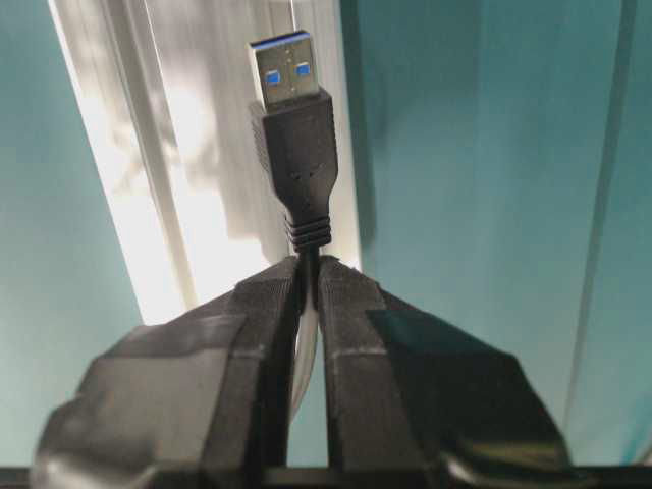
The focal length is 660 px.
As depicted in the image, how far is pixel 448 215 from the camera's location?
0.668 feet

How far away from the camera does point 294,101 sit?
0.404ft

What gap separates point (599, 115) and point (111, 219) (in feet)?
0.474

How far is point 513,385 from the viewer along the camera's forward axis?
3.19 inches

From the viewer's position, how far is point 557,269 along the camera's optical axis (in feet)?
0.728

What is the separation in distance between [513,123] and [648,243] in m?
0.071

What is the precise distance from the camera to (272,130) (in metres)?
0.122

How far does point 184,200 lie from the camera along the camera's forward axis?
0.170 metres

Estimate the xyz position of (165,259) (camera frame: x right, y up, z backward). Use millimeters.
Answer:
(-41, -1, -176)

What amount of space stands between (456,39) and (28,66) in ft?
0.357

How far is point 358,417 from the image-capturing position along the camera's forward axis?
8.0cm

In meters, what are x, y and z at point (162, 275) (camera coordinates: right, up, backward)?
(-0.043, -0.006, -0.178)

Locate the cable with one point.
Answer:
[292,153]

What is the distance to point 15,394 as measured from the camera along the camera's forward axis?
0.667 feet

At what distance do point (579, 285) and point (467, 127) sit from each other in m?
0.075

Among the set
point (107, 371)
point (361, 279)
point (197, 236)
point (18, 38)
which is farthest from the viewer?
point (197, 236)

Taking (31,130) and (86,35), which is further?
(31,130)

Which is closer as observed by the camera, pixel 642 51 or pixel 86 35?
pixel 86 35
